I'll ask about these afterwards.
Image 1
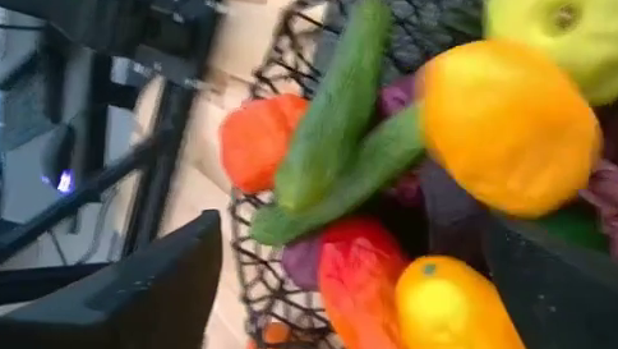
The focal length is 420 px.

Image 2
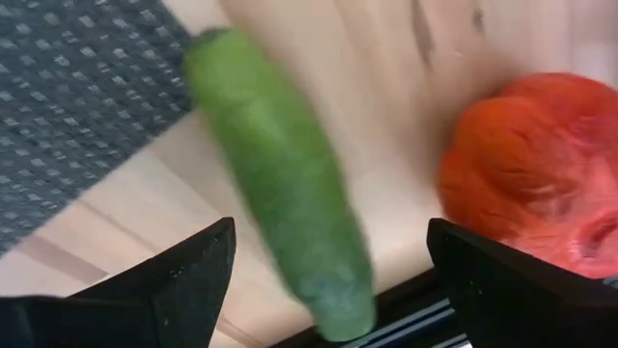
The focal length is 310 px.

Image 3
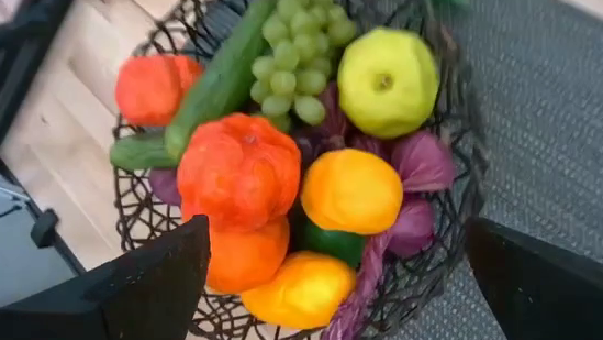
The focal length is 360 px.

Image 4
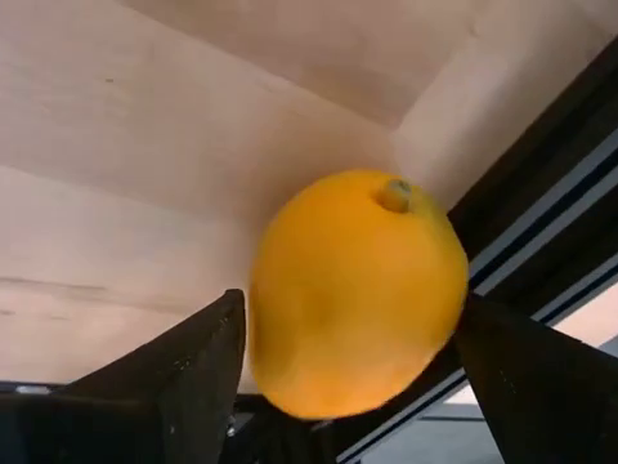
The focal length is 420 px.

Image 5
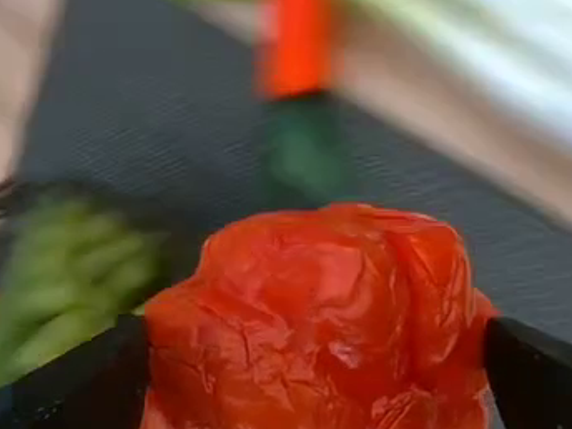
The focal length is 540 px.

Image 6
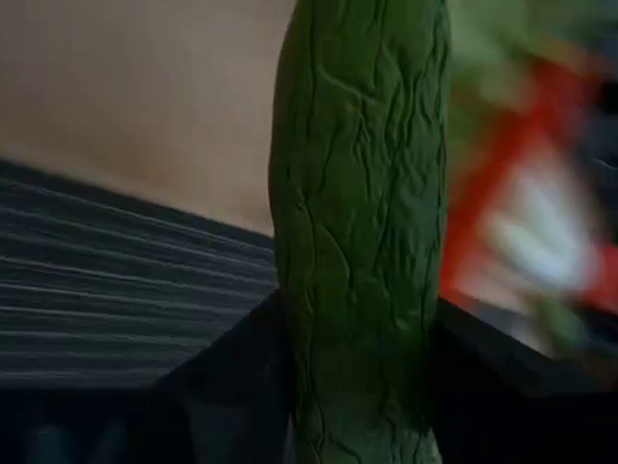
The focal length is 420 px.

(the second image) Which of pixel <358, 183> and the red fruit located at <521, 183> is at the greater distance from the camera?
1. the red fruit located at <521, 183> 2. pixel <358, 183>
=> 2
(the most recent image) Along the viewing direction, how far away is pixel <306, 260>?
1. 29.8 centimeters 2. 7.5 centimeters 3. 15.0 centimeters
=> 2
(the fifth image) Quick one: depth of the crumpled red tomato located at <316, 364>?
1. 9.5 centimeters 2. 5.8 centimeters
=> 1
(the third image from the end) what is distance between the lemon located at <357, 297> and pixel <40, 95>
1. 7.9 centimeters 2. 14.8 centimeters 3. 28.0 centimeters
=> 1
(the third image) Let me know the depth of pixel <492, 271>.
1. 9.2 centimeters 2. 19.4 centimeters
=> 1
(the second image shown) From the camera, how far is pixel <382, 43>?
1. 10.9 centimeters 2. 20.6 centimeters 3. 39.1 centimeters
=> 1
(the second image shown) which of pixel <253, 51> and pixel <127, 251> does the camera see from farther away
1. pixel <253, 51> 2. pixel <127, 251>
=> 2
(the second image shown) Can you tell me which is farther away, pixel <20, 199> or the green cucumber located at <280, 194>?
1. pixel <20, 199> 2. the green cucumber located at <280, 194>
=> 1
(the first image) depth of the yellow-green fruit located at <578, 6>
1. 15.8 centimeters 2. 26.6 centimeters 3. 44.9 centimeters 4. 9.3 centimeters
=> 1
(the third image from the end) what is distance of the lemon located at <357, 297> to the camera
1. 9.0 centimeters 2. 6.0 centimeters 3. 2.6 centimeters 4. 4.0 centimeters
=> 1
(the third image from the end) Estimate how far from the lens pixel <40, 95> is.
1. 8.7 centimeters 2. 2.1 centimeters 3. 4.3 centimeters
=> 1
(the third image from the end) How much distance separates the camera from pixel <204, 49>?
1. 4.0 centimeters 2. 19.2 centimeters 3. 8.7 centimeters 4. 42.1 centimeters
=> 3
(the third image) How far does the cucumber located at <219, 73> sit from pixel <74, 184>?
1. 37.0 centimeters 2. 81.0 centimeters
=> 1
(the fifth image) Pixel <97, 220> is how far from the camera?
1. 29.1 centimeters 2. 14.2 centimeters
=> 1
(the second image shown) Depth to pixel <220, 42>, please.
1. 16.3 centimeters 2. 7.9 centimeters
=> 2
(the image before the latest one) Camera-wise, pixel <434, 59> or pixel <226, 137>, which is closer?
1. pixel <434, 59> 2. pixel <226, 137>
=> 1
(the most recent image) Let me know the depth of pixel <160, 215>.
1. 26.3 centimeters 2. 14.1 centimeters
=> 2
